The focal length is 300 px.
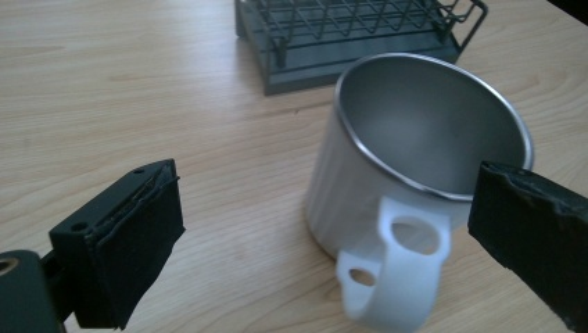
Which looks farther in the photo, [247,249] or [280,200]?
[280,200]

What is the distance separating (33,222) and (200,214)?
9.6 centimetres

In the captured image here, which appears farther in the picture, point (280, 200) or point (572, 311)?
point (280, 200)

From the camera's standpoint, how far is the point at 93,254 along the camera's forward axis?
5.8cm

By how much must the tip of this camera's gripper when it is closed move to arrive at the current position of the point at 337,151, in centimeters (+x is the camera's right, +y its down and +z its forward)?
(0.8, -1.3, 1.4)

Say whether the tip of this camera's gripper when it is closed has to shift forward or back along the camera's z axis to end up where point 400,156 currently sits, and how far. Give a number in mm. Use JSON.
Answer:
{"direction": "forward", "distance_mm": 69}

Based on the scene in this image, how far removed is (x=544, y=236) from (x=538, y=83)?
0.37m

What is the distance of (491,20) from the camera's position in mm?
416

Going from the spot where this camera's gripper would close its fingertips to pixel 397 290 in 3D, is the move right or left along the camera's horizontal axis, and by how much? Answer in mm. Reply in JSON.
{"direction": "right", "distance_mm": 25}

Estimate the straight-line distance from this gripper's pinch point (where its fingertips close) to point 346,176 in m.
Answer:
0.02

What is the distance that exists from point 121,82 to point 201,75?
0.07 metres

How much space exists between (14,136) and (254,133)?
0.551 ft

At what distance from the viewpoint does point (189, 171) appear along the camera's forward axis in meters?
0.21

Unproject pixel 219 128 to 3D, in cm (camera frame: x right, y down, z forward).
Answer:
(-5.8, -3.0, 23.9)

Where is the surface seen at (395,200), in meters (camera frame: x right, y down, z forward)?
(0.039, 0.013, 0.114)

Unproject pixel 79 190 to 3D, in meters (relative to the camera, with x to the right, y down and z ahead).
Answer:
(-0.138, 0.016, 0.193)

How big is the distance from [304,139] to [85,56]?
0.21m

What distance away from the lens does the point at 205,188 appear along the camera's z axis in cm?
20.6

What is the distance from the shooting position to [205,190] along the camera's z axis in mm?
205

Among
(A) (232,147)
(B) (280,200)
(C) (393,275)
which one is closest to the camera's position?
(C) (393,275)

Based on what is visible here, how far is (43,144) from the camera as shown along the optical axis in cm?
20.9

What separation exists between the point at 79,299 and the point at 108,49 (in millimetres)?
285

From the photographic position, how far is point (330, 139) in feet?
0.43

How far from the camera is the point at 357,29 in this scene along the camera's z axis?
11.47 inches

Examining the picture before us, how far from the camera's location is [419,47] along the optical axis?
1.001 ft

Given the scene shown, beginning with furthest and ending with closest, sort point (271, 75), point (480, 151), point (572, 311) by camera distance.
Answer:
point (271, 75) > point (480, 151) > point (572, 311)

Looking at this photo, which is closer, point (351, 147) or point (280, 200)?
point (351, 147)
